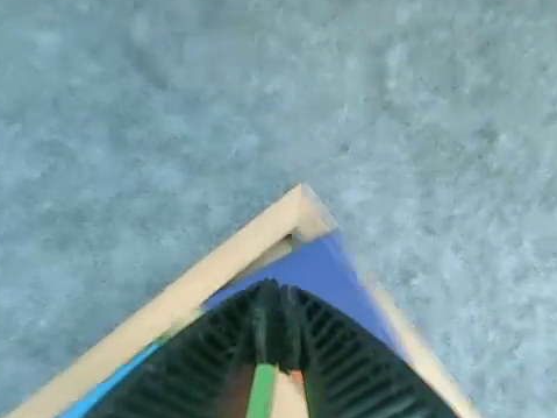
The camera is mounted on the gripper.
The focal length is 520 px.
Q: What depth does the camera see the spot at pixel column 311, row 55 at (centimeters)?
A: 16.2 cm
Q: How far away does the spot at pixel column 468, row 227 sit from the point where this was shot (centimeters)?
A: 16.1 cm
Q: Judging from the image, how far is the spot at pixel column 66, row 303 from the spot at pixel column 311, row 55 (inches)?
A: 4.3 in
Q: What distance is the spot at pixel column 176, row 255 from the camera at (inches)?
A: 6.6 in
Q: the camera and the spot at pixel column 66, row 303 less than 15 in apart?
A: yes
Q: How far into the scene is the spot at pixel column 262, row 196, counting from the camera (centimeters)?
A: 16.5 cm
